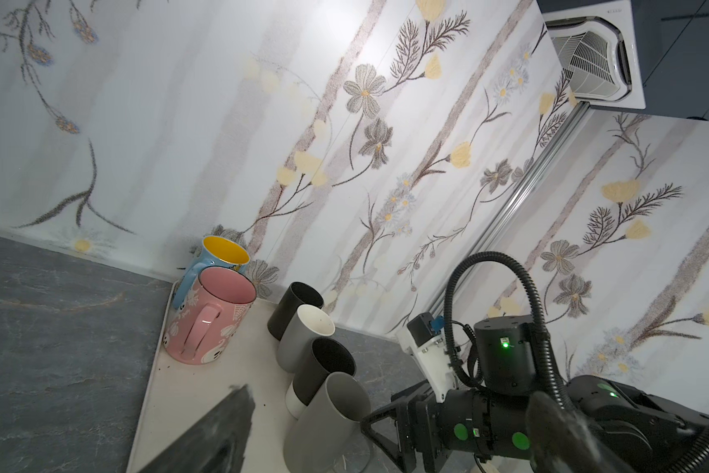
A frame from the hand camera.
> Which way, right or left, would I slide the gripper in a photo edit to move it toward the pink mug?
left
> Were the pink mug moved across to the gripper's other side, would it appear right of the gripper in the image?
yes
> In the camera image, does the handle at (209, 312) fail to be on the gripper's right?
yes
